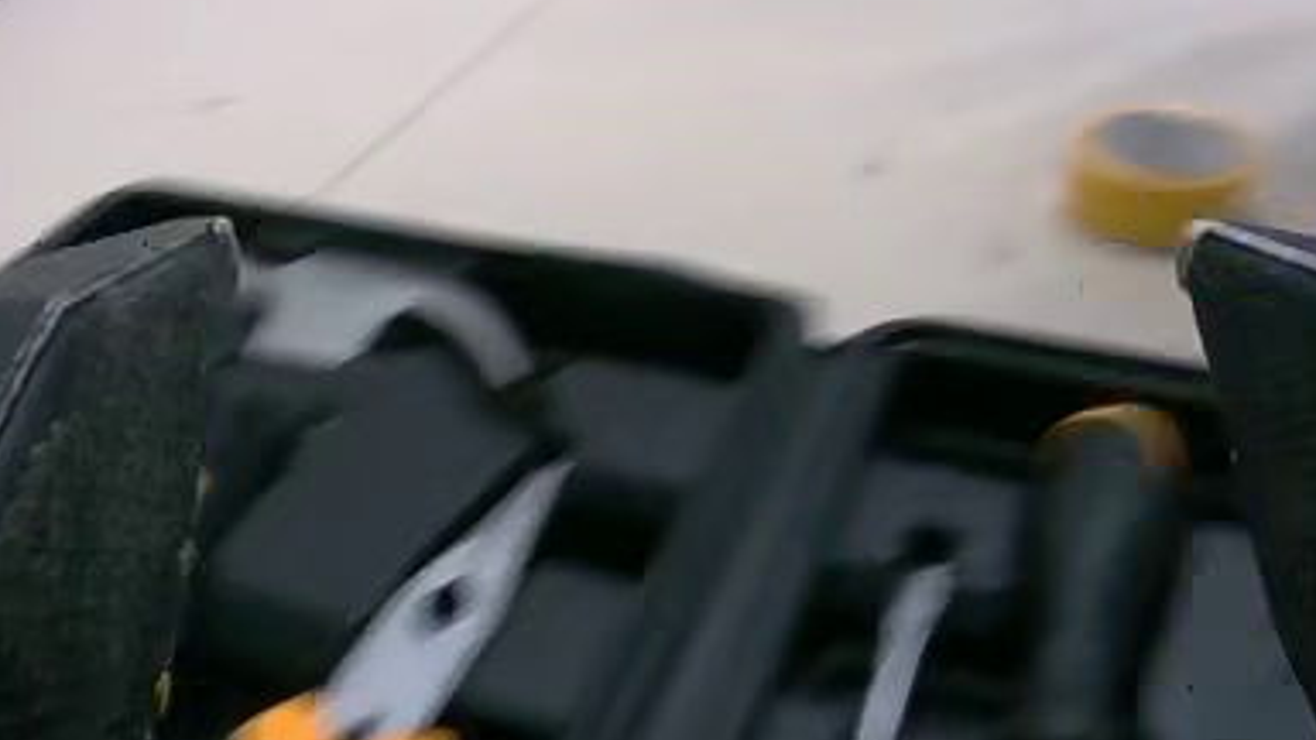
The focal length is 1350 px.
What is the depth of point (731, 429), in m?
0.26
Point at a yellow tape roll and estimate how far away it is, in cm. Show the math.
Pixel: (1149, 169)
Edge pixels: (1075, 163), (1244, 191)
Apparent span = √((1244 − 1075)² + (191 − 163)²) = 171 px
Real span ≈ 4.3 cm
Distance = focal length × real span / apparent span = 1350 × 4.3 / 171 = 33.9 cm
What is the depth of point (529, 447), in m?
0.26
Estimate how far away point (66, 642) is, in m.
0.07
